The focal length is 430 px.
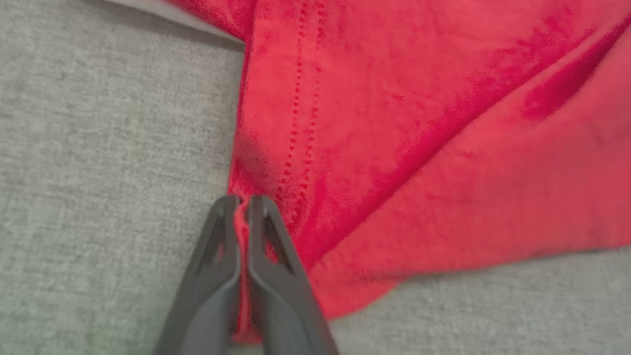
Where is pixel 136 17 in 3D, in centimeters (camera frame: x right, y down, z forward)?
(-5.3, -4.8, 12.1)

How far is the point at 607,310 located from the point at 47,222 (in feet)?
0.509

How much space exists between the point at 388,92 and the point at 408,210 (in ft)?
0.119

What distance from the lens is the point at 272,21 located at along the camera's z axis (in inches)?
4.77

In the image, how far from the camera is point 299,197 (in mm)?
107

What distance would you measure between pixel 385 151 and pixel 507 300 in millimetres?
52

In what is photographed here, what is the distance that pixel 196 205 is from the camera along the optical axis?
0.100 metres

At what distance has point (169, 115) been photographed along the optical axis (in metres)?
0.108

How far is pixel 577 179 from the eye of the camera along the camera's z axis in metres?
0.138

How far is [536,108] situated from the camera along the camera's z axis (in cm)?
14.3

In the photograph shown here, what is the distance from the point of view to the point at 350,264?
0.104 metres

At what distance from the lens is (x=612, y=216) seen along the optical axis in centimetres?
14.7

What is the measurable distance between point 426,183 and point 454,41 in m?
0.051

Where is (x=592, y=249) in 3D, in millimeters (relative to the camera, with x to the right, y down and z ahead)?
(89, 23, 147)

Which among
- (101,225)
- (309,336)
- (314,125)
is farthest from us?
(314,125)

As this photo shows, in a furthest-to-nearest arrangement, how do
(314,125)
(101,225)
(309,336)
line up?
1. (314,125)
2. (101,225)
3. (309,336)

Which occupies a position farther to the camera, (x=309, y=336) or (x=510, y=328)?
(x=510, y=328)

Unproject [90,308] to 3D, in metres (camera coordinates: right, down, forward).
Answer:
(-0.046, 0.027, 0.081)

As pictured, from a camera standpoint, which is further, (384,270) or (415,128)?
(415,128)

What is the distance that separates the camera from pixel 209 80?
119mm

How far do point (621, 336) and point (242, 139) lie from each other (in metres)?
0.123

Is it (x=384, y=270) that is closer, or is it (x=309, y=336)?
(x=309, y=336)

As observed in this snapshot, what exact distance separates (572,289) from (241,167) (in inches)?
4.06
